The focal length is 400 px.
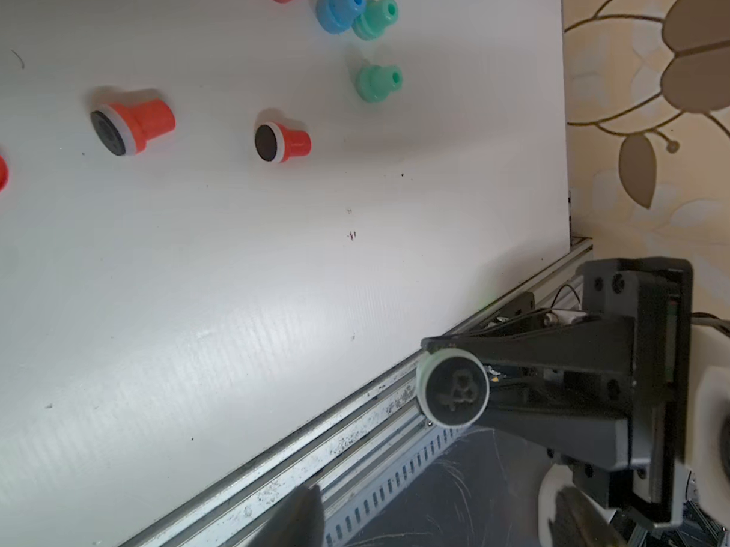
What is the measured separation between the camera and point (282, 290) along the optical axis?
1.099 feet

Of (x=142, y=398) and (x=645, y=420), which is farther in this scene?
(x=142, y=398)

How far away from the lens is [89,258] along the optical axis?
0.27 m

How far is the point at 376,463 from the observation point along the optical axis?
407 millimetres

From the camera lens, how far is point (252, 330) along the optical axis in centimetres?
32.4

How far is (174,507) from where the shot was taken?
30.8cm

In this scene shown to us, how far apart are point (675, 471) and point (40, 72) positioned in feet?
1.16

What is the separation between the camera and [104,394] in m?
0.28

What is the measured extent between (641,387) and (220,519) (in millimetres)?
309

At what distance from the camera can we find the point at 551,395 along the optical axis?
16.0 centimetres

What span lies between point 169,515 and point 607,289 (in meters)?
0.32

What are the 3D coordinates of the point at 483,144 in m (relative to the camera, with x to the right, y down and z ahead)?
(0.142, -0.142, 0.457)

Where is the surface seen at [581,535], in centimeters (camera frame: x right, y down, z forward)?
(4.1, 4.7, 6.9)

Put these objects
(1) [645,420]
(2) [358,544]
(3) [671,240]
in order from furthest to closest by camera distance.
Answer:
(3) [671,240] → (2) [358,544] → (1) [645,420]

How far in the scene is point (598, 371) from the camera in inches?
5.80

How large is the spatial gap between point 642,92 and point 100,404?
705mm

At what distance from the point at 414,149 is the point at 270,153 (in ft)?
0.50

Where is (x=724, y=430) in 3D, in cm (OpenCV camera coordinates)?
(9.4, 3.9, 8.9)

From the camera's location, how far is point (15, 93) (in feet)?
0.80

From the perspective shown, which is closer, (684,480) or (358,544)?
(684,480)

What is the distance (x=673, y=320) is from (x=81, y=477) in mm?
336

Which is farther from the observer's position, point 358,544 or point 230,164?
point 358,544

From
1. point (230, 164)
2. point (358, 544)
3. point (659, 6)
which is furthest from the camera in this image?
point (659, 6)
